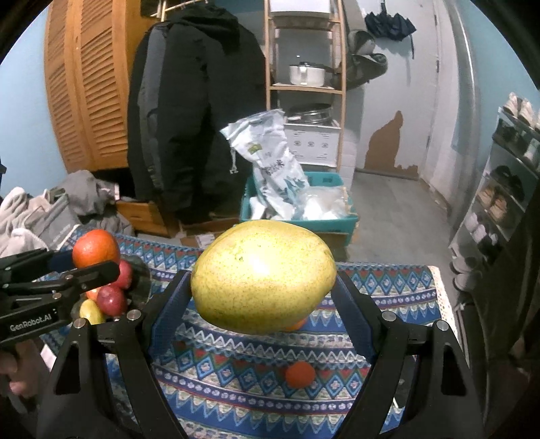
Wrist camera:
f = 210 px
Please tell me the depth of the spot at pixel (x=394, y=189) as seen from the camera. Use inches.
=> about 54.1 inches
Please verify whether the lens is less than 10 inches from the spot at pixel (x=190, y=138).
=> no
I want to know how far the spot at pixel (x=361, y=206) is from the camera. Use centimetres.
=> about 122.3 centimetres
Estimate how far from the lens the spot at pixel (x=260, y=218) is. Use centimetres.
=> about 65.3 centimetres
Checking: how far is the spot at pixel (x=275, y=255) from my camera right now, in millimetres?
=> about 96 millimetres
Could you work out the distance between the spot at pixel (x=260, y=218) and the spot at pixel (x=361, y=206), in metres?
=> about 0.861 metres
